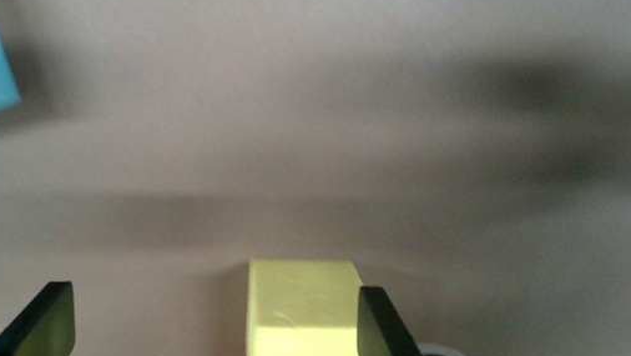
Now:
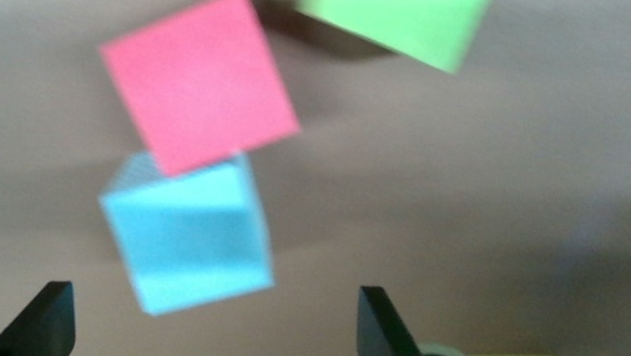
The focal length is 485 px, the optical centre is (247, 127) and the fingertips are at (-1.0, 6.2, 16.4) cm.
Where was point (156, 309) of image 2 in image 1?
out of view
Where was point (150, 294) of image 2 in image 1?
out of view
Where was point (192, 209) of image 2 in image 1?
out of view
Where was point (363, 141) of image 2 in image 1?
[118, 1]
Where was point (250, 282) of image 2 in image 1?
out of view
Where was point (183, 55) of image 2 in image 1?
out of view
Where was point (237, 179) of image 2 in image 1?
out of view
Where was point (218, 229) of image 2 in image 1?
out of view
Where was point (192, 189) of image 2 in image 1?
out of view
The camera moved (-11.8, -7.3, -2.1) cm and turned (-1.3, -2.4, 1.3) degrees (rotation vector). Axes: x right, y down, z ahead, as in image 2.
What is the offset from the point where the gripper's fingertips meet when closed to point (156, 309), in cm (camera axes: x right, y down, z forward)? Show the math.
Same point in image 1: out of view, so can't triangulate
Estimated depth ~ 22.2 cm
Right of the camera = (x - centre x) * depth / focal length = (156 - 247) * 22.2 / 485 = -4.2 cm
Down from the camera = (y - centre y) * depth / focal length = (309 - 127) * 22.2 / 485 = 8.3 cm
From the fingertips = (right, down, depth) - fingertips = (-4.2, 8.3, 22.2) - (-1.0, 6.2, 16.4) = (-3.2, 2.1, 5.8) cm
Between the fingers? no
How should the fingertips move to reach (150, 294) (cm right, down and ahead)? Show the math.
Same point in image 1: out of view, so can't triangulate
Estimated depth ~ 21.9 cm
Right of the camera = (x - centre x) * depth / focal length = (150 - 247) * 21.9 / 485 = -4.4 cm
Down from the camera = (y - centre y) * depth / focal length = (294 - 127) * 21.9 / 485 = 7.5 cm
From the fingertips = (right, down, depth) - fingertips = (-4.4, 7.5, 21.9) - (-1.0, 6.2, 16.4) = (-3.4, 1.3, 5.5) cm
Between the fingers? no
